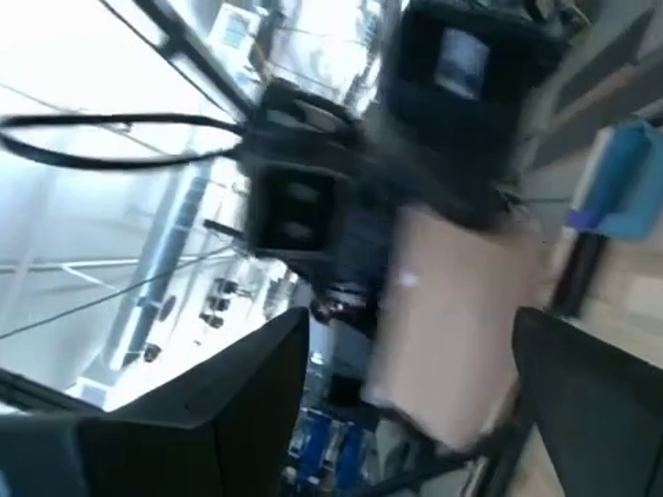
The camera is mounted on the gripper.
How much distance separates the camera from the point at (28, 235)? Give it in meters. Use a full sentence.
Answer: In this image, the depth of the point at (28, 235) is roughly 3.512 meters.
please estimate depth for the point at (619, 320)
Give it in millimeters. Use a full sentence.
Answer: The point at (619, 320) appears at a camera distance of 528 millimeters.
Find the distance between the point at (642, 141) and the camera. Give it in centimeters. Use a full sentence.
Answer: The camera is separated from the point at (642, 141) by 58.6 centimeters.
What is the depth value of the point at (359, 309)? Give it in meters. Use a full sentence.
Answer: The camera sees the point at (359, 309) at a depth of 0.207 meters.
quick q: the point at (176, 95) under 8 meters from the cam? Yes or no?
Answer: yes
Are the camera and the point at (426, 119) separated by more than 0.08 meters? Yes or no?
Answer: yes
